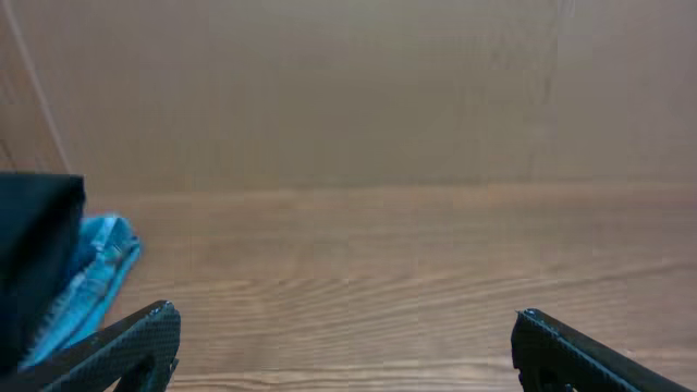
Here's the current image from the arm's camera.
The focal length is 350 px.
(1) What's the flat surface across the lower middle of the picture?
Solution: wood-grain tabletop
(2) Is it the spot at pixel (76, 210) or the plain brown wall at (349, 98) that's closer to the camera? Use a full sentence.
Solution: The spot at pixel (76, 210) and the plain brown wall at (349, 98) differ in depth, and the closer of them is the spot at pixel (76, 210).
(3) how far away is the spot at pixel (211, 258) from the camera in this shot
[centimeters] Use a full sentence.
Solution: The distance between the lens and the spot at pixel (211, 258) is 44.2 cm.
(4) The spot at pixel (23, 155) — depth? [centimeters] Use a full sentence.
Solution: The spot at pixel (23, 155) is at a depth of 57.9 cm.
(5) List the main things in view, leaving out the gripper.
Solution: dark item, blue fabric, wooden surface, plain wall
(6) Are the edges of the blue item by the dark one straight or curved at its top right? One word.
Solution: curved
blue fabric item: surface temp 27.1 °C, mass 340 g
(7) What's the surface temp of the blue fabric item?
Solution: 27.1 °C
